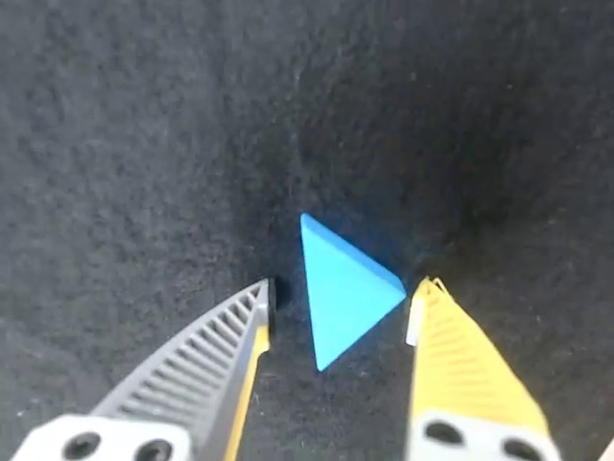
**Question:** Could you work out the distance between the light blue triangle @ (341, 292) and the surface at (534, 438)? A rough figure will do. Tell me briefly.
**Answer:** Straight line: 0.05 metres.

**Question:** Let me know the depth of the light blue triangle @ (341, 292). A rough figure will do. Tell me briefly.
**Answer:** I'd say 0.11 metres.

**Question:** Can you tell if the surface at (285, 342) is more than 0.2 metres away from the camera?
**Answer:** No

